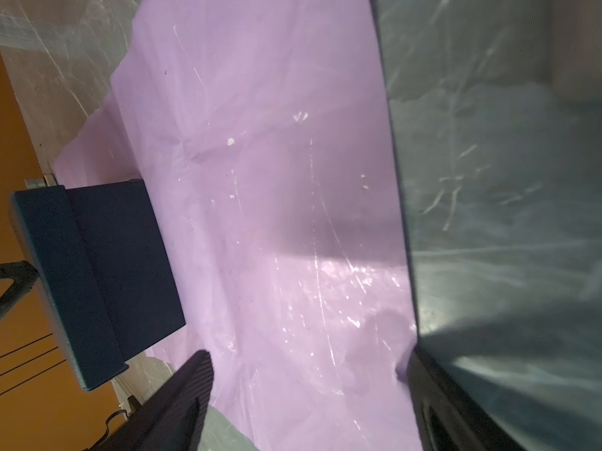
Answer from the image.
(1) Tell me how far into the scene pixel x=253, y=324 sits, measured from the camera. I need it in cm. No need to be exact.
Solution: 16 cm
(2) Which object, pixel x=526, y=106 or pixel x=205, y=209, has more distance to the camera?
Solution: pixel x=205, y=209
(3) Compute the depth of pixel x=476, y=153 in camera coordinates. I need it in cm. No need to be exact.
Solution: 7 cm
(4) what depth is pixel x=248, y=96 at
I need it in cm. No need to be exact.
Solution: 11 cm
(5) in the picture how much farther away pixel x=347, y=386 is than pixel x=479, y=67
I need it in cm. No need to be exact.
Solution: 6 cm
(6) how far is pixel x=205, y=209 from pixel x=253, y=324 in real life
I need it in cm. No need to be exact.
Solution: 7 cm
